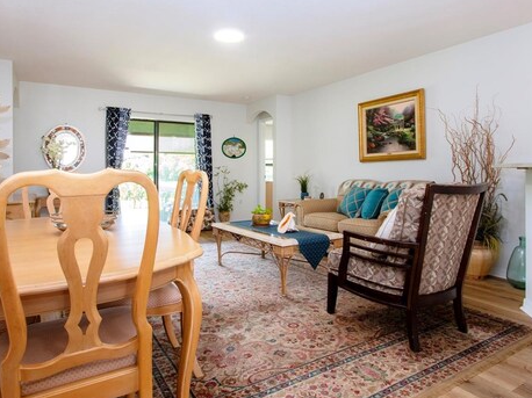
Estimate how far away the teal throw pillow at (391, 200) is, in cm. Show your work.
Edge pixels: (398, 188), (381, 213)
True size ≈ 33.7 cm
Size in the image = √((398 - 381)² + (213 - 188)²) = 30 px
Focal length ≈ 360 px
Distance from the camera = focal length × true size / size in the image = 360 × 33.7 / 30 = 404.4 cm
